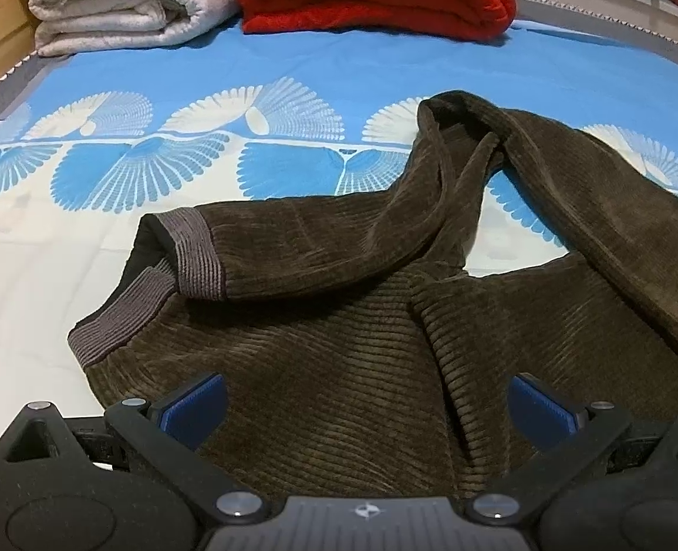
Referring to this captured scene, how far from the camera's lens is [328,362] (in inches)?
12.39

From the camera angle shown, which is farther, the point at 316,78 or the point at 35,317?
the point at 316,78

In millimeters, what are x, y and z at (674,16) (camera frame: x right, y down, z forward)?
(1124, -893, 955)

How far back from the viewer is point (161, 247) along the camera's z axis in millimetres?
387

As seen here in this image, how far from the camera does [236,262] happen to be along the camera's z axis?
13.40 inches

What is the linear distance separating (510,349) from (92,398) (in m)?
0.352

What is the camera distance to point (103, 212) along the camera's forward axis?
46.8 centimetres

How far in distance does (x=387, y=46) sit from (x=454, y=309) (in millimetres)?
631

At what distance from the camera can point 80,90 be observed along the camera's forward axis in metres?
0.689

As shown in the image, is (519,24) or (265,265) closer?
(265,265)

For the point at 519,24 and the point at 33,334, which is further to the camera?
the point at 519,24

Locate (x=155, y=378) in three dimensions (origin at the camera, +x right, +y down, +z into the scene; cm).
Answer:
(-14.5, 8.0, 31.4)

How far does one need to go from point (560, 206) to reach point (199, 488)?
0.466 m

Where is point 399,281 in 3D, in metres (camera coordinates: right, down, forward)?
(0.049, 0.005, 0.352)

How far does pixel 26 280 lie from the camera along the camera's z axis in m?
0.403

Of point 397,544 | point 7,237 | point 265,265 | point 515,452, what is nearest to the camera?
point 397,544

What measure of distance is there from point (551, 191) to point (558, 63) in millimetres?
510

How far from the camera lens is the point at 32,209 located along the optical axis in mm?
476

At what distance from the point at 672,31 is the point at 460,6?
99.6cm

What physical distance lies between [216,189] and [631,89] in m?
0.835

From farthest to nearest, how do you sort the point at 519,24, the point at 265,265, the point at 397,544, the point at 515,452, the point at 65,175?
the point at 519,24 → the point at 65,175 → the point at 265,265 → the point at 515,452 → the point at 397,544

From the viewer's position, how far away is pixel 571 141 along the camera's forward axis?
484 mm

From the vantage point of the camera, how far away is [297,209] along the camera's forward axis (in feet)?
1.373
